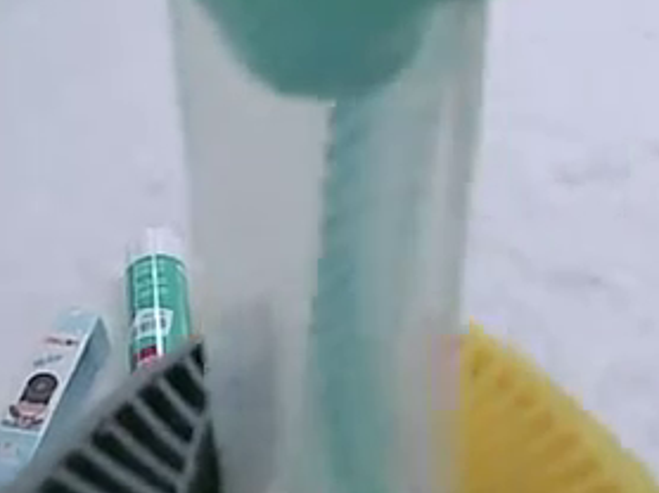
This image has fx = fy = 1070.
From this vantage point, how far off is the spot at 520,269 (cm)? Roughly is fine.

35

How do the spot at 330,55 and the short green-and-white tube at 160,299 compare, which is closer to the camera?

spot at 330,55

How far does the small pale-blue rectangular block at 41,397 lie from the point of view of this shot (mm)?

341

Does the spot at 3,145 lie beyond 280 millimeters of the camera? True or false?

True.

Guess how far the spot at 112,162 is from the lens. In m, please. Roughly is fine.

0.42

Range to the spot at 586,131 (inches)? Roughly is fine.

15

